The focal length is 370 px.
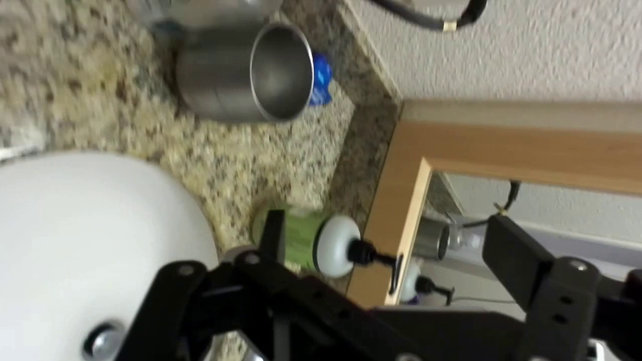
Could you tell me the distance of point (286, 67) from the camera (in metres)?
0.366

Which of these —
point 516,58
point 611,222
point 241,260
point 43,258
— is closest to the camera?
point 241,260

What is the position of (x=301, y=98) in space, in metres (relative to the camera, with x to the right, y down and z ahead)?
(-0.019, -0.081, 0.367)

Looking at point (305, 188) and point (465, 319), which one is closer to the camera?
point (465, 319)

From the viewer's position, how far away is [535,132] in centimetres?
47.6

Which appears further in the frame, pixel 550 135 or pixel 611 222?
pixel 611 222

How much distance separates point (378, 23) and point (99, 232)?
1.199 feet

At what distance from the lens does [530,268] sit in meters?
0.128

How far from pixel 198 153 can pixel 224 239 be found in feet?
0.357

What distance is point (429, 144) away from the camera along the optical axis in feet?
1.758

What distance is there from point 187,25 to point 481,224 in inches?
31.81

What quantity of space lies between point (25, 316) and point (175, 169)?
0.162 metres

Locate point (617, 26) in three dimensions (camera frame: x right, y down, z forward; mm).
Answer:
(286, -149, 358)

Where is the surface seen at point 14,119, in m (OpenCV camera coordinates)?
(-0.210, -0.042, 0.253)

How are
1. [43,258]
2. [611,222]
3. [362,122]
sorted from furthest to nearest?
1. [611,222]
2. [362,122]
3. [43,258]

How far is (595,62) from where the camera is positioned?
40.4cm

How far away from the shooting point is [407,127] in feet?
1.844

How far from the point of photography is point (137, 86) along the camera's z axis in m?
0.320

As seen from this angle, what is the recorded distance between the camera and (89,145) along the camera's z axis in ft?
0.965

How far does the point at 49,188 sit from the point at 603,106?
57.9 centimetres

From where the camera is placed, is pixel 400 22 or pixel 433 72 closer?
pixel 400 22

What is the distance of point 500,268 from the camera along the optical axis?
0.148 m

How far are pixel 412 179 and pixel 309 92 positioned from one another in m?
0.233
